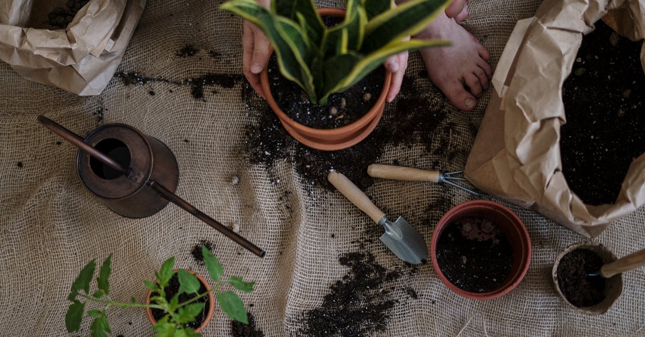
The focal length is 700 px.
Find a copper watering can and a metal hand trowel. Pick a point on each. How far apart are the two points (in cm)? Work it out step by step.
Copper watering can: pixel (133, 173), depth ≈ 105.8 cm
Metal hand trowel: pixel (393, 230), depth ≈ 112.6 cm
Difference across the image ≈ 41.1 cm
Depth difference = 112.6 - 105.8 = 6.8 cm
Distance = √(difference across the image² + depth difference²) = √(41.1² + 6.8²) = 41.7 cm
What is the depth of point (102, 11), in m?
1.104
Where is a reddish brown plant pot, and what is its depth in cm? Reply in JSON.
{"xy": [329, 134], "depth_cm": 103.2}
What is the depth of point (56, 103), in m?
1.238
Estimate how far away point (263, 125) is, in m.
1.183
